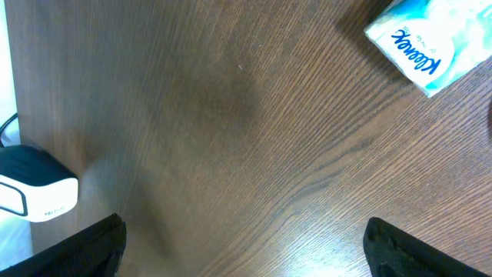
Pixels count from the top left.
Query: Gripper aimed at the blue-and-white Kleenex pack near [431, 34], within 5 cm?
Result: no
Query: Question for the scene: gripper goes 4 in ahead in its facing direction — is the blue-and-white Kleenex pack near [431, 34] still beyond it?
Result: no
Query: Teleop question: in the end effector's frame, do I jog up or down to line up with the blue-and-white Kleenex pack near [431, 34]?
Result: up
